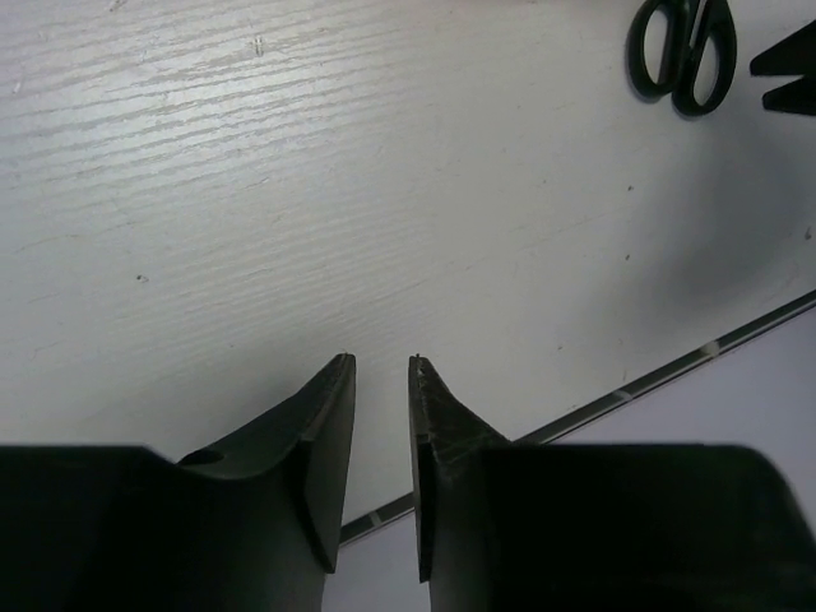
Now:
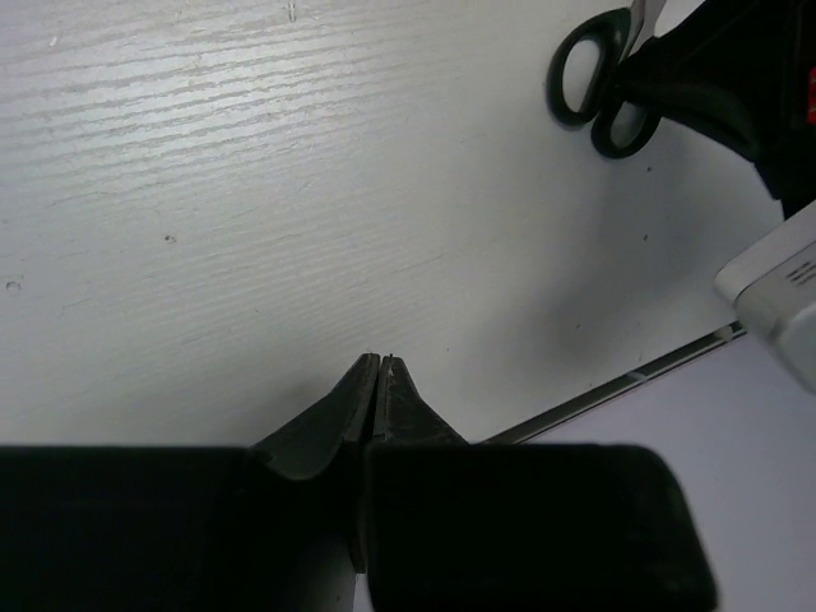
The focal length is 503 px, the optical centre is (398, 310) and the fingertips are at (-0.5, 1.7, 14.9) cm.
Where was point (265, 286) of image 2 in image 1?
[241, 321]
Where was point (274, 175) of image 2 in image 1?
[245, 210]
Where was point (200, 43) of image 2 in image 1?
[166, 82]
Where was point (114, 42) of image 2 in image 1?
[78, 85]
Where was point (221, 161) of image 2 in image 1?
[191, 199]
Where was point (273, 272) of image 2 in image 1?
[247, 307]
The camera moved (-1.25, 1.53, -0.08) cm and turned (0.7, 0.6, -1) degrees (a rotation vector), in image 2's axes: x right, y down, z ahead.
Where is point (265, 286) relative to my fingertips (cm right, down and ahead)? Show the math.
Same point in image 1: (241, 321)
Lens distortion: small
Corrected for the turn = (241, 321) rotated by (-0.7, -0.6, 1) degrees = (235, 324)
Parallax in y = 324 − 286 = 38 px
Pixels from centre = 324 − 310 = 14 px
Depth = (focal length × move down − pixels from centre × move ahead) ÷ parallax = (503 × 1.53 − 14 × (-0.08)) ÷ 38 = (769.59 − (-1.12)) ÷ 38 = 770.71 ÷ 38 = 20.3 cm
Right of the camera = (x − centre x) × depth ÷ focal length = (265 − 398) × 20.3 ÷ 503 = -5.4 cm
Down from the camera = (y − centre y) × depth ÷ focal length = (286 − 310) × 20.3 ÷ 503 = -1.0 cm
Offset = (right, down, depth) − fingertips = (-5.4, -1.0, 20.3) − (-0.5, 1.7, 14.9) = (-4.9, -2.7, 5.4) cm
Would the fingertips close on that exact spot? no
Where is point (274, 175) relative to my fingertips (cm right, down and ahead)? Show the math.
Same point in image 1: (245, 210)
Lens distortion: small
Corrected for the turn = (245, 210) rotated by (-0.7, -0.6, 1) degrees = (241, 213)
Parallax in y = 213 − 175 = 38 px
Pixels from centre = 213 − 310 = -97 px
Depth = (focal length × move down − pixels from centre × move ahead) ÷ parallax = (503 × 1.53 − (-97) × (-0.08)) ÷ 38 = (769.59 − 7.76) ÷ 38 = 761.83 ÷ 38 = 20.0 cm
Right of the camera = (x − centre x) × depth ÷ focal length = (274 − 398) × 20.0 ÷ 503 = -4.9 cm
Down from the camera = (y − centre y) × depth ÷ focal length = (175 − 310) × 20.0 ÷ 503 = -5.4 cm
Offset = (right, down, depth) − fingertips = (-4.9, -5.4, 20.0) − (-0.5, 1.7, 14.9) = (-4.4, -7.1, 5.1) cm
Would the fingertips close on that exact spot? no
